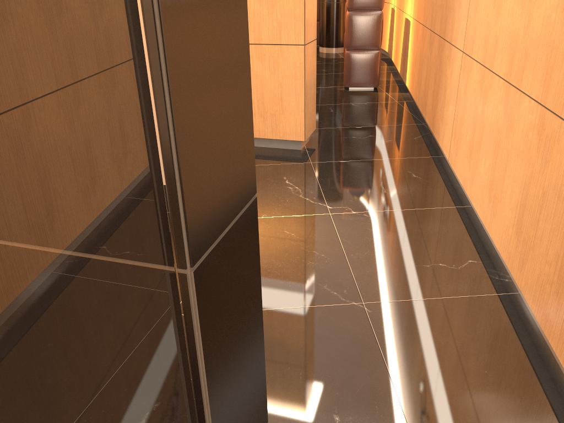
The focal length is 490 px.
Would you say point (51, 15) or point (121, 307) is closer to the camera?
point (51, 15)

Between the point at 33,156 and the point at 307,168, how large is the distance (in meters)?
3.62

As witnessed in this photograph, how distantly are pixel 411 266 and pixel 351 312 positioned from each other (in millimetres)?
548

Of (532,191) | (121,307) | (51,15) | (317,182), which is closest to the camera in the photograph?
(51,15)

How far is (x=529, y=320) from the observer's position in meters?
2.27

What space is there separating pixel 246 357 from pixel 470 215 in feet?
7.59

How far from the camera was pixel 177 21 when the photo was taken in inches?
32.9

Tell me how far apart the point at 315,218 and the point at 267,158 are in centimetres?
125

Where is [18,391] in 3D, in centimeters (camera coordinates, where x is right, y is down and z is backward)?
(-27, 18, -50)

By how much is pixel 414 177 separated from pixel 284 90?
1349 millimetres

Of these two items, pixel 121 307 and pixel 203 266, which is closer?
pixel 121 307

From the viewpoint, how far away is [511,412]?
1802mm

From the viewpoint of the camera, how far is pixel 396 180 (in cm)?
380

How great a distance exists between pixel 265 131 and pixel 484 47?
206 centimetres

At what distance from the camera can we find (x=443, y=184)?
3.72m

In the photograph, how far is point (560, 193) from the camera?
6.30ft

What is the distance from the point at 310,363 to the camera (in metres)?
2.05

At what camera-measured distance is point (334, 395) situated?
1.89 metres

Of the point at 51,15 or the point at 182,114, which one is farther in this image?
the point at 182,114

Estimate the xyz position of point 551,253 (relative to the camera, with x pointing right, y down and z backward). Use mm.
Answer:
(1094, 169, -1983)

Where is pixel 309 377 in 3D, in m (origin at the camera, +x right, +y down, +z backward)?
(0.11, 0.67, -1.98)

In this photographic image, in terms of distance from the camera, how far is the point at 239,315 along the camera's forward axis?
131 cm

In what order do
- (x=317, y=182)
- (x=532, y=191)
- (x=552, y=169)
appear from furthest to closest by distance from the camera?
(x=317, y=182) → (x=532, y=191) → (x=552, y=169)
